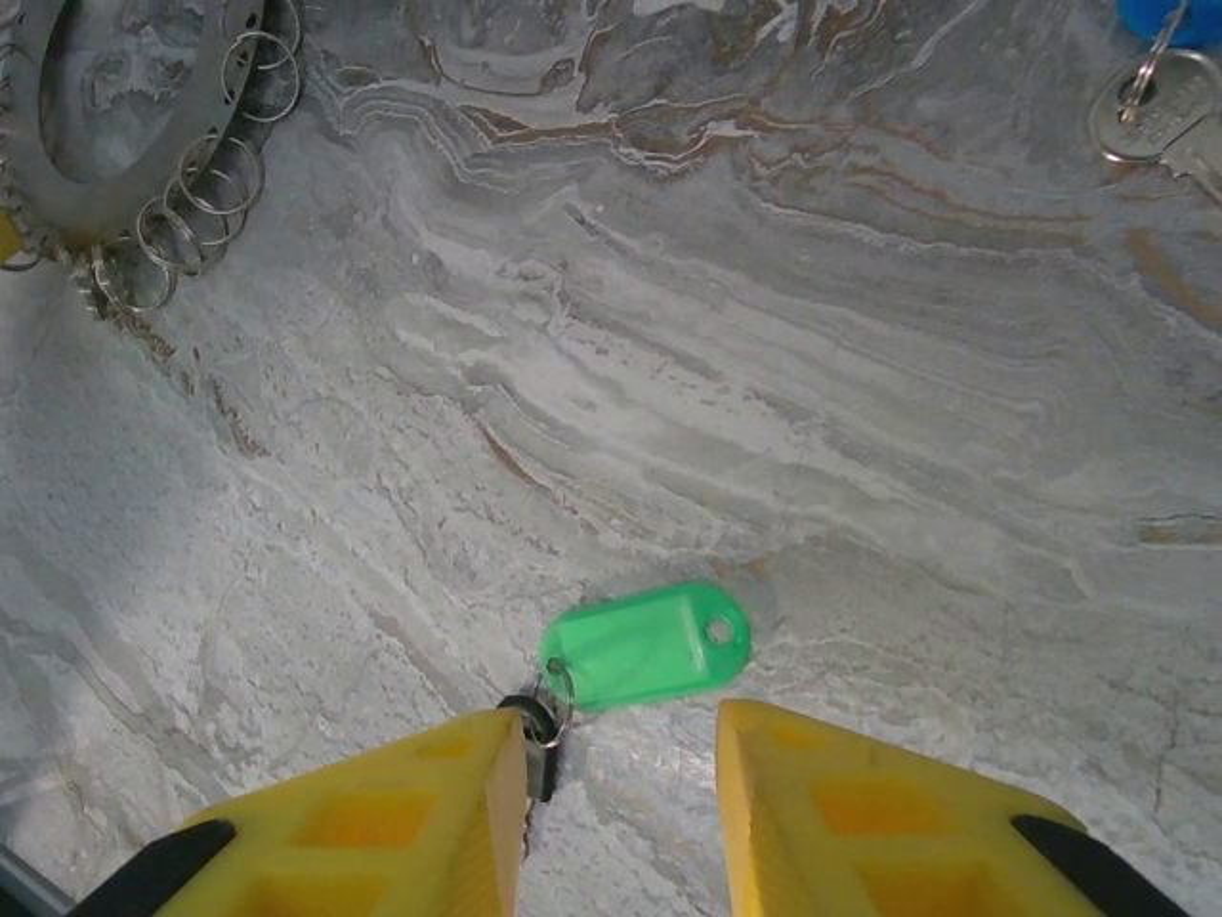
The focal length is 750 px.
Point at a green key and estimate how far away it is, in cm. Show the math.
Location: (646, 646)
Edges: (633, 595), (656, 700)
Size in the image = sqrt((656 - 633)^2 + (700 - 595)^2) = 107 px
Real size ≈ 2.2 cm
Distance = focal length * real size / size in the image = 750 * 2.2 / 107 = 15.4 cm
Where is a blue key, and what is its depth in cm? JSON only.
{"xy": [1169, 39], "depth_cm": 12.0}
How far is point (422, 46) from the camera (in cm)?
19.1
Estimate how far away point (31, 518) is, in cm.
26.7
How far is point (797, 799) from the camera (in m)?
0.07
